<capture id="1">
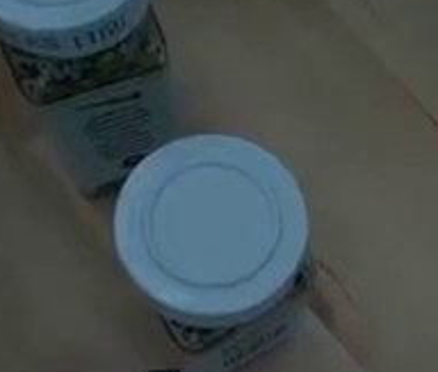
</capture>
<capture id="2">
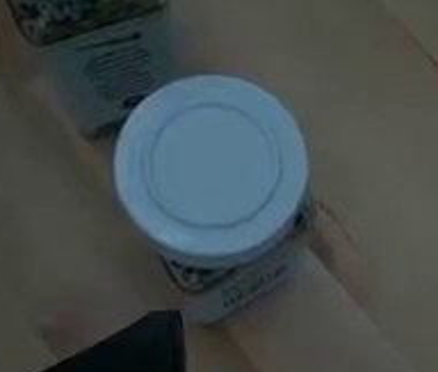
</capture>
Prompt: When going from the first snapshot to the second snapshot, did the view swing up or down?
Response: Down

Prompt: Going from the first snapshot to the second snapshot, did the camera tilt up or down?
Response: Down

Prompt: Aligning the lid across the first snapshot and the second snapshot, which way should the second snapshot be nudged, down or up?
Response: Down

